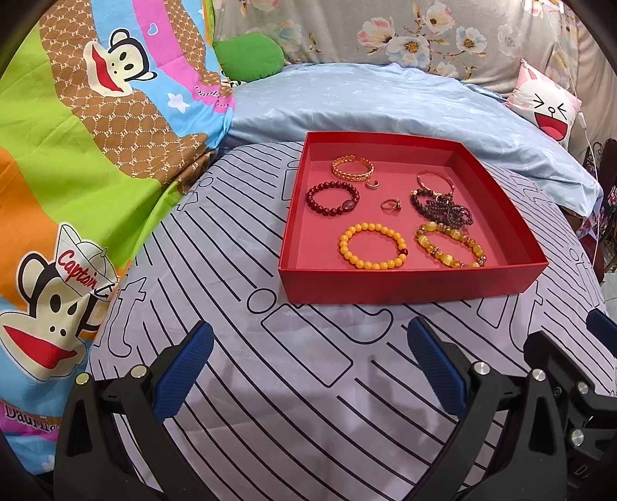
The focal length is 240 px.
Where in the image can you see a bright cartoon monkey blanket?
(77, 154)

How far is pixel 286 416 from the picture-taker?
0.448 feet

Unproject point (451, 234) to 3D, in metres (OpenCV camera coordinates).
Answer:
(0.156, -0.018, 0.225)

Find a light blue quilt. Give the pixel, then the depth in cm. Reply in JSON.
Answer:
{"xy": [386, 104], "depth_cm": 45.1}

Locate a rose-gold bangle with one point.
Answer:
(435, 181)

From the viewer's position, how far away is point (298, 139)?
449 millimetres

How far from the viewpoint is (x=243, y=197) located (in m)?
0.301

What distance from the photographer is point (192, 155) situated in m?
0.365

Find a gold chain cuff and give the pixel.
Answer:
(353, 167)

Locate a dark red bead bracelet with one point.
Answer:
(334, 199)

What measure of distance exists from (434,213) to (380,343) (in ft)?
0.549

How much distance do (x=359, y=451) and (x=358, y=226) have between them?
0.665 ft

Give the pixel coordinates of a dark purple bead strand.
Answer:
(442,206)

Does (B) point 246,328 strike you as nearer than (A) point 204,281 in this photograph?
Yes

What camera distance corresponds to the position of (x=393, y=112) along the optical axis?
0.411 meters

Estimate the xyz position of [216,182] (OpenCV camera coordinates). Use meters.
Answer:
(-0.142, -0.106, 0.337)

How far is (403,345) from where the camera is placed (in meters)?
0.163

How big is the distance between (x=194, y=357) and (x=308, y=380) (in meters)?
0.098

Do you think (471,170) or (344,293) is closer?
(344,293)

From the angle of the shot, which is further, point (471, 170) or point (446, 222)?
point (471, 170)

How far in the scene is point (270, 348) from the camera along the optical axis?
0.562 feet

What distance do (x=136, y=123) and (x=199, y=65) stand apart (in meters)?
0.347

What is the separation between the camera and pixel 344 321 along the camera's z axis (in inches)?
7.13
